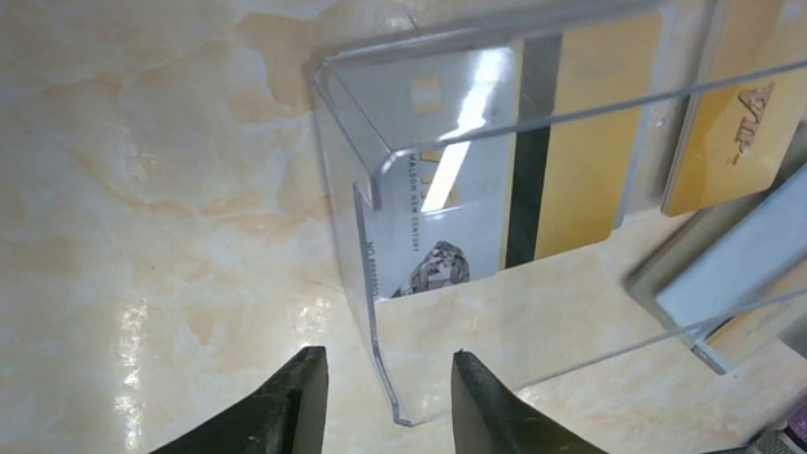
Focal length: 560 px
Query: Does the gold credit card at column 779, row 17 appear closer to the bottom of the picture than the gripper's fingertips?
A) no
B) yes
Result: A
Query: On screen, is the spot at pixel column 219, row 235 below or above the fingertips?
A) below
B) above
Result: B
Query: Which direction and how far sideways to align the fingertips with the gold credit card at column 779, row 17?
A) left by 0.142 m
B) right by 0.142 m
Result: B
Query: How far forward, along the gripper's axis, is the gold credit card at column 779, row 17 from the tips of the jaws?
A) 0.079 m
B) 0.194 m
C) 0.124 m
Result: C
